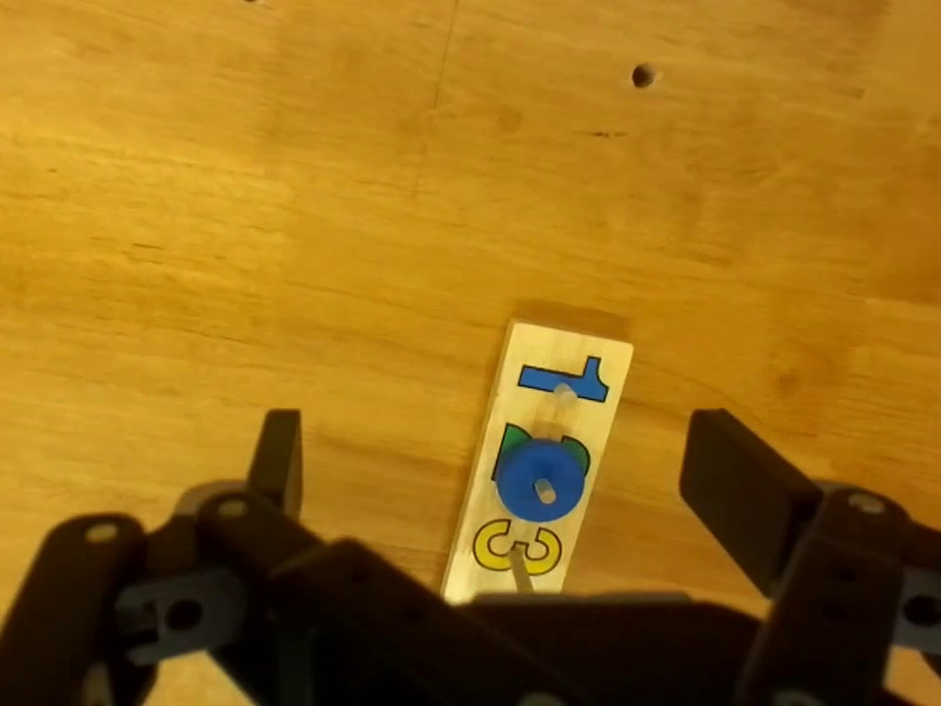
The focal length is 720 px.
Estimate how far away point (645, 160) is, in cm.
29.7
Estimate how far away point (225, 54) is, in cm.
28.9
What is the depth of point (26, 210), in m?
0.306
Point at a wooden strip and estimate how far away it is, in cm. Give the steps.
Location: (552, 400)
Edges: (476, 455), (594, 486)
Apparent size = √((594 - 476)² + (486 - 455)²) = 122 px
Real size ≈ 5.8 cm
Distance from the camera = focal length · real size / apparent size = 720 · 5.8 / 122 = 34.2 cm
